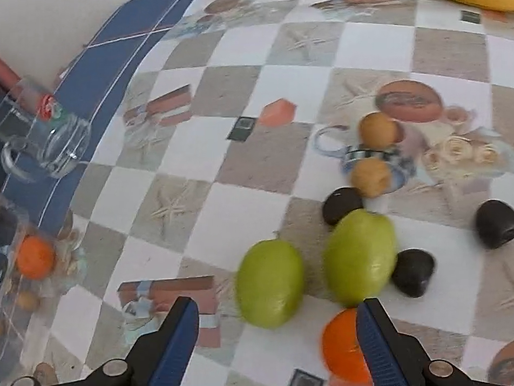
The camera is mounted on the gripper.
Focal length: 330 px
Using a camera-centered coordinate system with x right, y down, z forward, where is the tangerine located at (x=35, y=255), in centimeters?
(-24.0, 4.0, 27.0)

